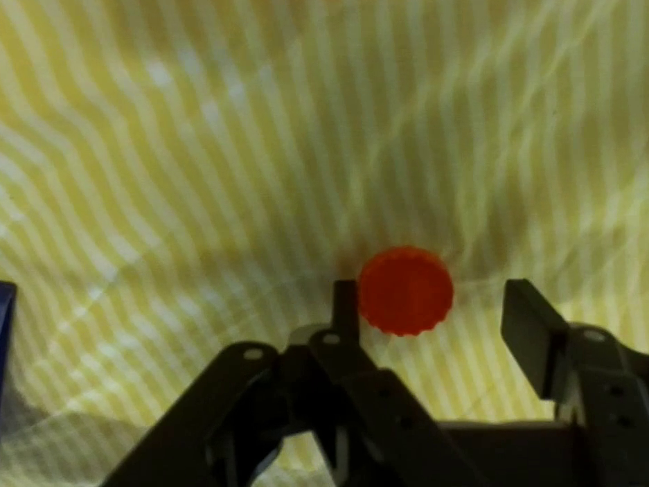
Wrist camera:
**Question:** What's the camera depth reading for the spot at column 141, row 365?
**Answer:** about 17.4 centimetres

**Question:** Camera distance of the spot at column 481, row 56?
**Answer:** about 13.5 centimetres

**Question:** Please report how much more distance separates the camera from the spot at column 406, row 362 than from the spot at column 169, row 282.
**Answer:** about 2.5 centimetres

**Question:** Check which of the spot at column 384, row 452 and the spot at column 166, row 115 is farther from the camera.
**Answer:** the spot at column 166, row 115

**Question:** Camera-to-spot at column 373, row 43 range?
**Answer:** about 13.0 centimetres

